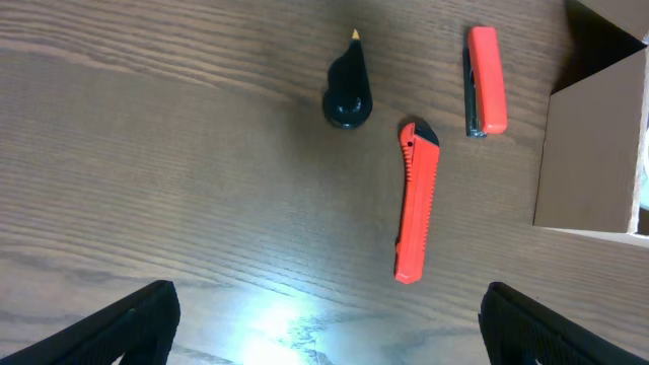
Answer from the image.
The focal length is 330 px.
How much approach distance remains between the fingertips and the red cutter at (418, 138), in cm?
Looking down the gripper's axis, the fingertips are behind the red cutter at (418, 138) by 22.3 cm.
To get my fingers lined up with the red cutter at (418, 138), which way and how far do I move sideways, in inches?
For the fingers to line up with the red cutter at (418, 138), the hand should shift 3.3 in to the right.
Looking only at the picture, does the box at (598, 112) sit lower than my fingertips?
No.
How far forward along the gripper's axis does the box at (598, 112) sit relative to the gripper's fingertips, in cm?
In the gripper's forward direction, the gap from the tips to the box at (598, 112) measures 19.1 cm.
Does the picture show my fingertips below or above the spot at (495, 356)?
The fingertips appear above the spot at (495, 356) in the picture.
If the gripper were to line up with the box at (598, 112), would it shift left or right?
To reach the box at (598, 112), the hand has to go right.
